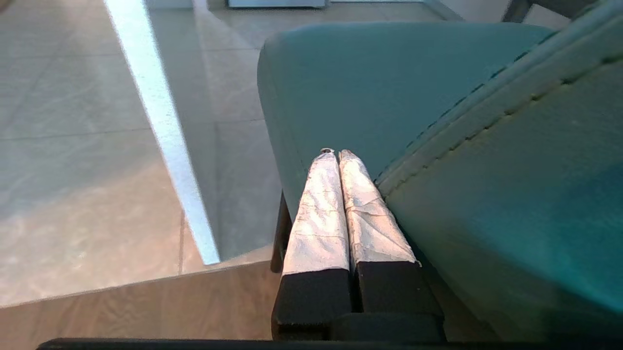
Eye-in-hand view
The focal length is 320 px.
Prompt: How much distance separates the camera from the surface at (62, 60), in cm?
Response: 148.1 centimetres

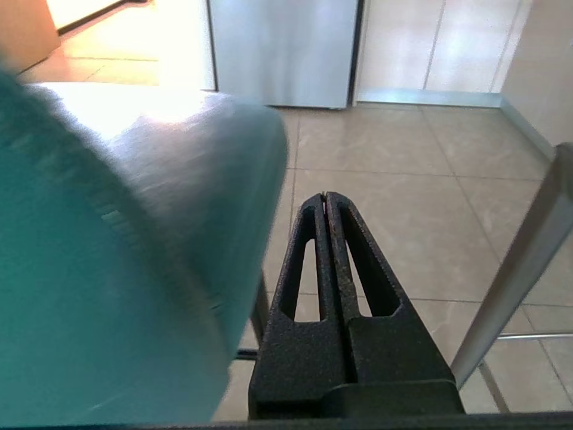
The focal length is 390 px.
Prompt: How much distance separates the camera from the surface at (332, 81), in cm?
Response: 174.5 centimetres

